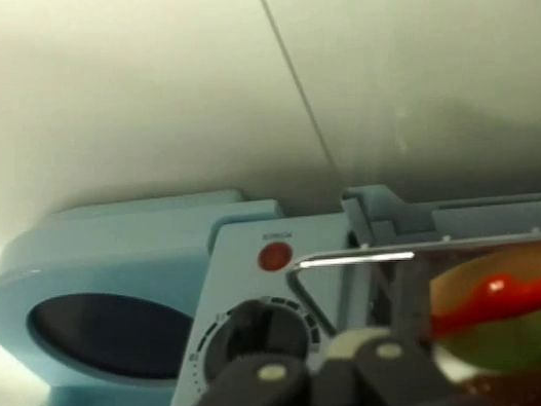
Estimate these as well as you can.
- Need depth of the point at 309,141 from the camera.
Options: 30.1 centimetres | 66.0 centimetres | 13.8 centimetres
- 30.1 centimetres
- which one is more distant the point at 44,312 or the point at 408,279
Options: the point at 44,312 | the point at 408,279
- the point at 44,312
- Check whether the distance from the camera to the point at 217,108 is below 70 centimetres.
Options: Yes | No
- Yes
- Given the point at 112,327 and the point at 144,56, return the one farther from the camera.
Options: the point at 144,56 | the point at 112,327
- the point at 112,327
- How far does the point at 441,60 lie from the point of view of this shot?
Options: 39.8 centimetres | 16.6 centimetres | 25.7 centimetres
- 25.7 centimetres
